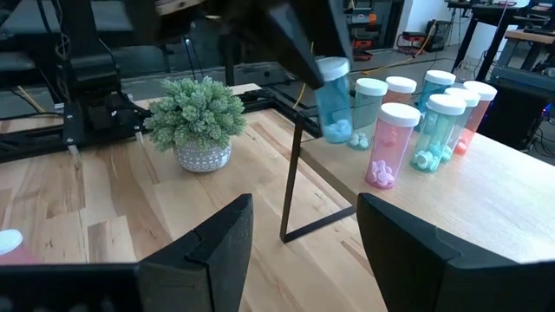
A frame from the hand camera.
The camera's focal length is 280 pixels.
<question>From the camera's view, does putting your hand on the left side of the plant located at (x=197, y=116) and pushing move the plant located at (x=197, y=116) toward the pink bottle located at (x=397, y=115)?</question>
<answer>Yes</answer>
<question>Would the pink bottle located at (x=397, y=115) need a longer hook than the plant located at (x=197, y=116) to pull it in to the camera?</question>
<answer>No</answer>
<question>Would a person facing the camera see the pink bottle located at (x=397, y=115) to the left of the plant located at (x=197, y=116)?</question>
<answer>Yes</answer>
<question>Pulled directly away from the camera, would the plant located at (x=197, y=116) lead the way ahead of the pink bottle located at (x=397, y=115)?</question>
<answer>Yes</answer>
